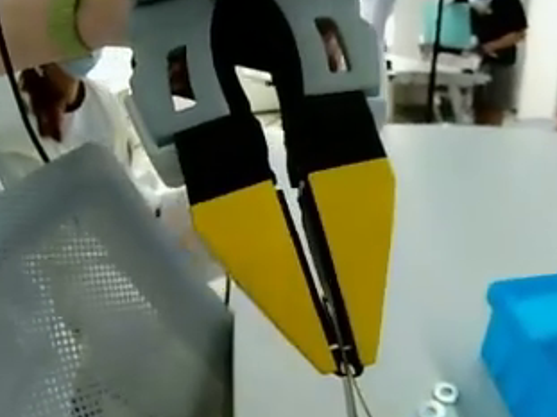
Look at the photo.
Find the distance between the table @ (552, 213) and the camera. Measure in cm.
36.5 cm.
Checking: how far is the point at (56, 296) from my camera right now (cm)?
17.2 cm.
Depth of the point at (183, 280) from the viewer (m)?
0.254 m.
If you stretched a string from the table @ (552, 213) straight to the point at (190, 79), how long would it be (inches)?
17.2 in.
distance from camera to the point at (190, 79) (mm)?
102 mm.
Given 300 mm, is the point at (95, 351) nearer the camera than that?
Yes.
